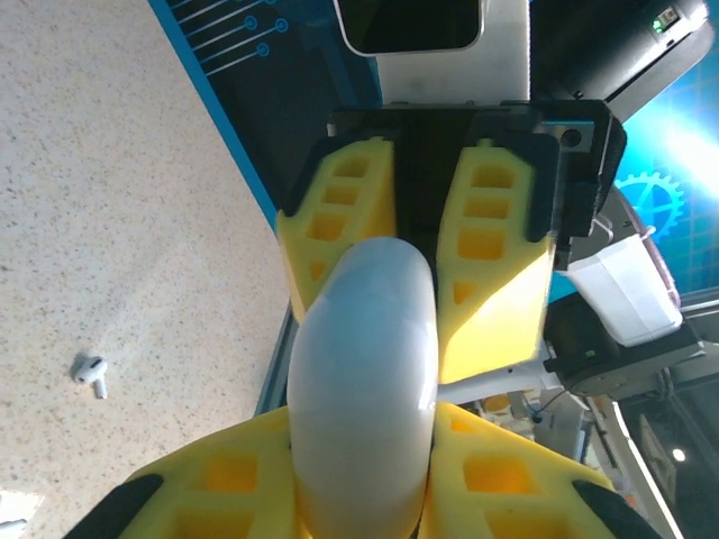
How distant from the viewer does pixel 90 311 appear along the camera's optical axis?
0.337 meters

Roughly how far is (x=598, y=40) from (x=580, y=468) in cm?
17.9

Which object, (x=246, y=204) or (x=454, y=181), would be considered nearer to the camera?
(x=454, y=181)

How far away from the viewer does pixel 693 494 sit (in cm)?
252.1

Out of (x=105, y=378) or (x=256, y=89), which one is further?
(x=256, y=89)

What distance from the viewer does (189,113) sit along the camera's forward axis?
0.557 metres

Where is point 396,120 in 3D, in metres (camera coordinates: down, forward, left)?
(-0.050, 0.147, -0.012)

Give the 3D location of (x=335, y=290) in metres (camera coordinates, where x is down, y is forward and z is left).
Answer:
(0.003, 0.067, 0.004)

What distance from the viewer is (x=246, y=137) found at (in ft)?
2.274

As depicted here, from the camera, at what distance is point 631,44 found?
17.5 centimetres

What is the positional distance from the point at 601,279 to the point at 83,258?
396mm

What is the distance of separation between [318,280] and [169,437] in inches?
13.65

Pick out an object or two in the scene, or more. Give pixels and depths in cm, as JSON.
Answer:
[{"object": "white charging case", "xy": [362, 382], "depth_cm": 5.4}]

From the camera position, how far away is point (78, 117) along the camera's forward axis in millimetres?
378

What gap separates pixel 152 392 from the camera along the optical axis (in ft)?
1.229

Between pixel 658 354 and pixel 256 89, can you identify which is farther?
pixel 256 89

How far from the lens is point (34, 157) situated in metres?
0.327

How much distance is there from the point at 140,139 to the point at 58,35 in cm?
10.7
